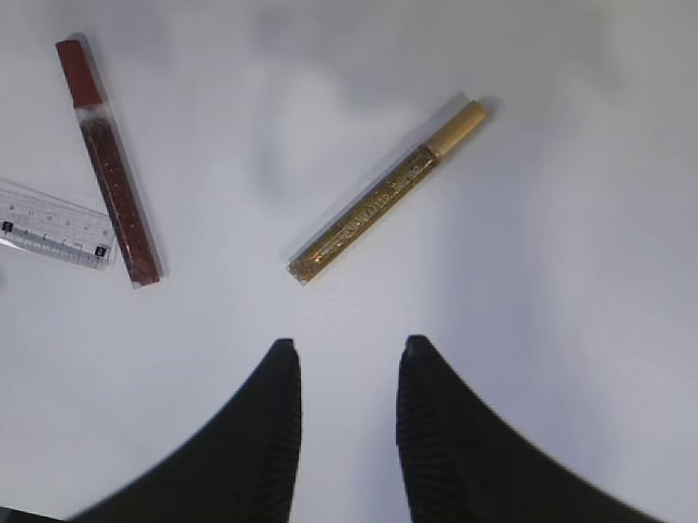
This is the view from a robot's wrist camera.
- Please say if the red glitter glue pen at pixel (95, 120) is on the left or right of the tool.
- Left
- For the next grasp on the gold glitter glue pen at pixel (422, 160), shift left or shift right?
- Right
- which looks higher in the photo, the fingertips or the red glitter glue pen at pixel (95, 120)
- The red glitter glue pen at pixel (95, 120)
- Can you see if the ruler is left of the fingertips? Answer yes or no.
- Yes
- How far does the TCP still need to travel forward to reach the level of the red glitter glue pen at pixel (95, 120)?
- 18.6 centimetres
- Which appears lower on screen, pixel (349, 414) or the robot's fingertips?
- Pixel (349, 414)
